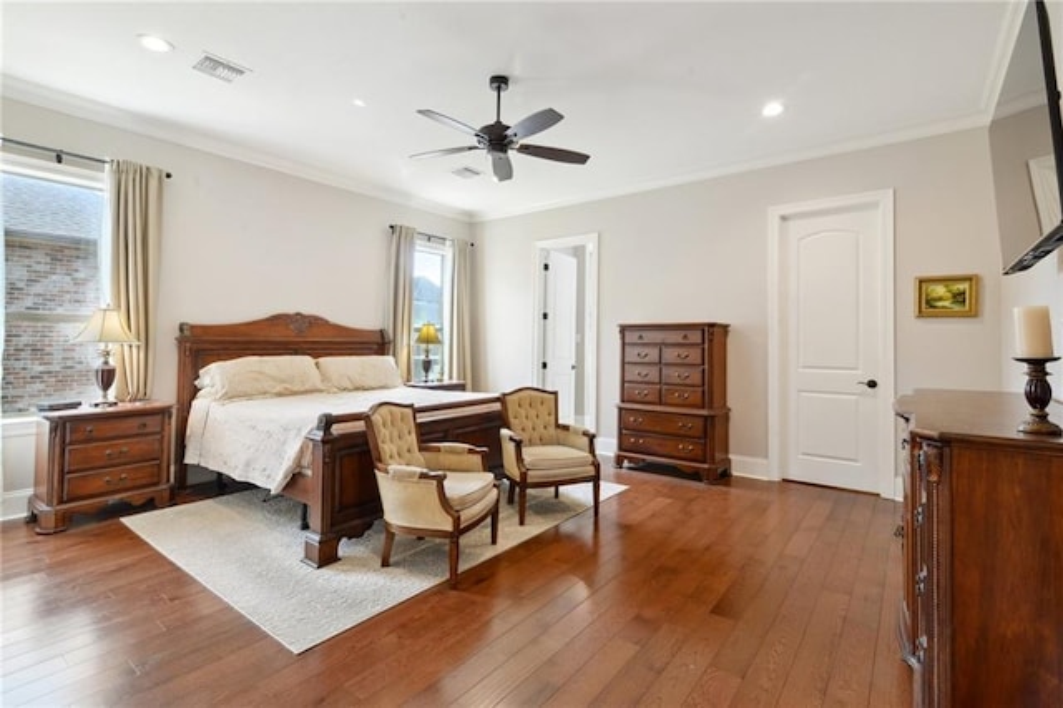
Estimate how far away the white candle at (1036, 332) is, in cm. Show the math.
Edge pixels: (1034, 305), (1034, 359)
Actual size ≈ 17.0 cm
Size in pixels = 359 − 305 = 54 px
Focal length ≈ 500 px
Depth = focal length × actual size / size in pixels = 500 × 17.0 / 54 = 157.4 cm
